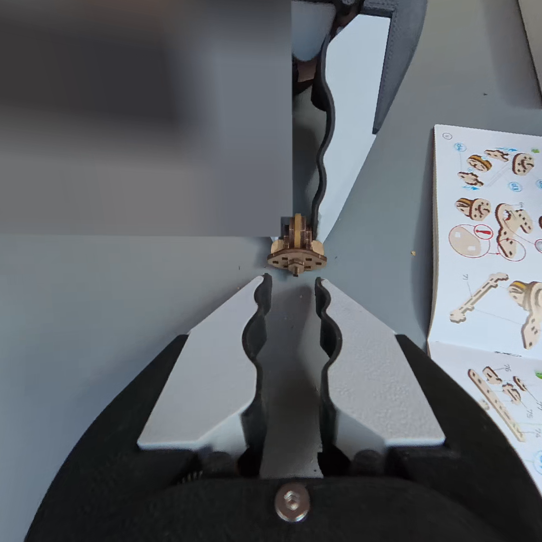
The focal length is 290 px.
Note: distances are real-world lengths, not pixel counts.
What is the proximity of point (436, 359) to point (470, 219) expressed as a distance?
86 millimetres

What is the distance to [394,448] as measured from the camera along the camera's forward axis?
0.057 meters

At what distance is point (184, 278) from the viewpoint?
0.176 metres

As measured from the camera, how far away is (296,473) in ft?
0.416

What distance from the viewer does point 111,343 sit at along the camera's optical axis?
16.3 cm

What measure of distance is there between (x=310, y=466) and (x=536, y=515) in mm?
102

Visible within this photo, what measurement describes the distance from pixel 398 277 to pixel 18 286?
221mm

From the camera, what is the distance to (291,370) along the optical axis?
0.481 ft

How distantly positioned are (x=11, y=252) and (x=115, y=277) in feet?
0.225

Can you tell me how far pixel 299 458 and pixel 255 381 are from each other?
3.26 inches

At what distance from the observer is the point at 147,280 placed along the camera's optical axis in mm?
177

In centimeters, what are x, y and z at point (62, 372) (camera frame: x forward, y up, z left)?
(16.0, -5.5, 10.9)

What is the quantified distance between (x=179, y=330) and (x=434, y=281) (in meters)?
0.142

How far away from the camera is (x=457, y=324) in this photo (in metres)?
0.141

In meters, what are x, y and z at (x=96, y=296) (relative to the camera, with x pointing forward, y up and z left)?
(0.176, -0.016, 0.098)

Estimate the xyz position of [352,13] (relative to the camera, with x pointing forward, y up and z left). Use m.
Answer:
(0.136, 0.111, -0.037)

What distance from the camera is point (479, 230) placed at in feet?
0.515

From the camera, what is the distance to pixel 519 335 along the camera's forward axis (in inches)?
5.34
